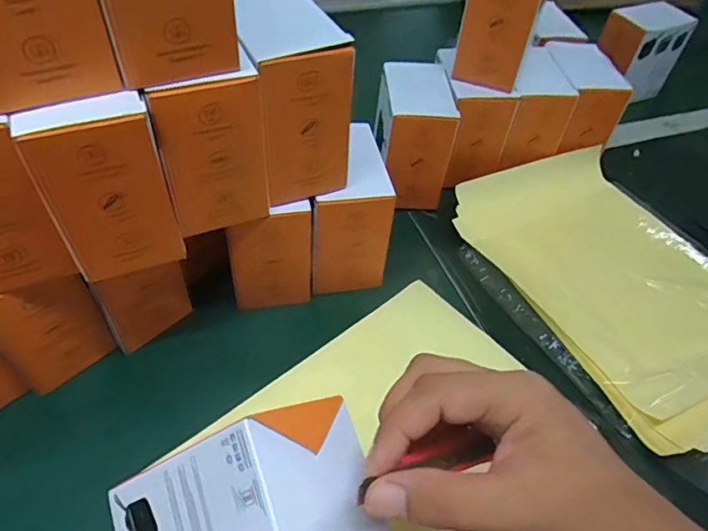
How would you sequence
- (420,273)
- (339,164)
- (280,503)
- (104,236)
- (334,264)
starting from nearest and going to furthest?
(280,503)
(104,236)
(339,164)
(334,264)
(420,273)

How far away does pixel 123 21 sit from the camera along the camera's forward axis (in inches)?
10.04

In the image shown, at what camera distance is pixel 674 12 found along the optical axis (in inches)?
26.59

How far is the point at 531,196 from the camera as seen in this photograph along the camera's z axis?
541 mm

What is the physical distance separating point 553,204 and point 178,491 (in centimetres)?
44.9

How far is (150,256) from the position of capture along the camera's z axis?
33.7 cm

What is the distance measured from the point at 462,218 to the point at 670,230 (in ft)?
0.693

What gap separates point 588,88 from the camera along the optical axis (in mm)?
526

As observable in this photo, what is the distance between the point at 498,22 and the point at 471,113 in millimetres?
82

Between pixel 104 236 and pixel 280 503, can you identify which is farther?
pixel 104 236

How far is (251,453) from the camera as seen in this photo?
0.208 meters

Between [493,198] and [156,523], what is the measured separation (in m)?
0.417

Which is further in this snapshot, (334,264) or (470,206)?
(470,206)

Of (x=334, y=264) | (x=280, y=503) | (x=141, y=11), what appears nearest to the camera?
(x=280, y=503)

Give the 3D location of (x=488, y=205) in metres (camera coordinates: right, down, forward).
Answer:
(0.135, -0.060, 0.534)

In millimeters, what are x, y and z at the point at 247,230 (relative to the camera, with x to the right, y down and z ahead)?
(-78, -26, 393)

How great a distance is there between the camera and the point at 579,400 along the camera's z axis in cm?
42.8

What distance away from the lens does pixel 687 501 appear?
383mm

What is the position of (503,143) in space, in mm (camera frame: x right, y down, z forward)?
(153, -125, 546)

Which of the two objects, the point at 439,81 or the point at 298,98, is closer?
the point at 298,98

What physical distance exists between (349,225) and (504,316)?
6.44 inches

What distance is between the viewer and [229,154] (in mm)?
331

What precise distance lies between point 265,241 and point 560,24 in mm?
477
